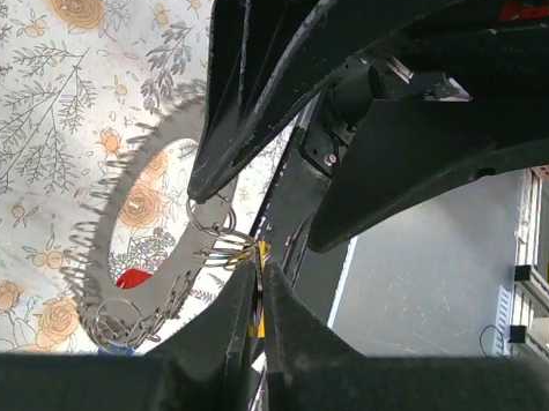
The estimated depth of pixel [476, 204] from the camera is 73.8 centimetres.
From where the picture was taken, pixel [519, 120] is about 15.4 centimetres away.
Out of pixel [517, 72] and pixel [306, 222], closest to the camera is pixel [517, 72].
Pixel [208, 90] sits 17.0 centimetres from the camera.
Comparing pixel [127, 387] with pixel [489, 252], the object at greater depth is pixel [489, 252].
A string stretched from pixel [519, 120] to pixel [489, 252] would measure 64.7 centimetres.
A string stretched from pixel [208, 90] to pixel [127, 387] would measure 14.9 centimetres.
